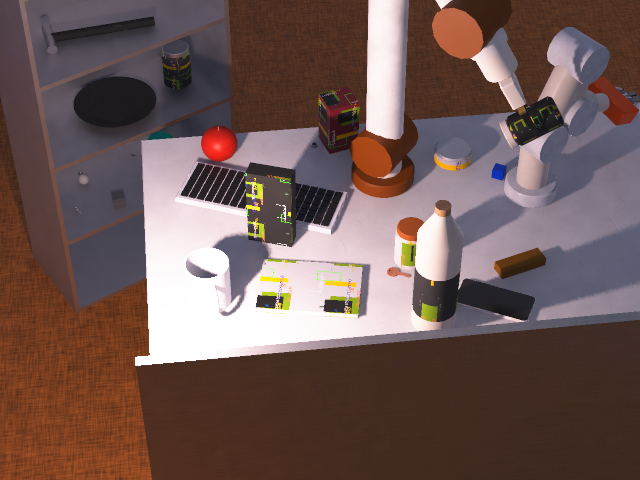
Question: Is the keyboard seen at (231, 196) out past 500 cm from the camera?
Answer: No

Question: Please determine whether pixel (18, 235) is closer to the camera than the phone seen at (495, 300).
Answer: No

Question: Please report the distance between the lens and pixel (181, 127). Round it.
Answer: About 415 cm

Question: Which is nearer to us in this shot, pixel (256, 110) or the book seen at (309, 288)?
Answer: The book seen at (309, 288)

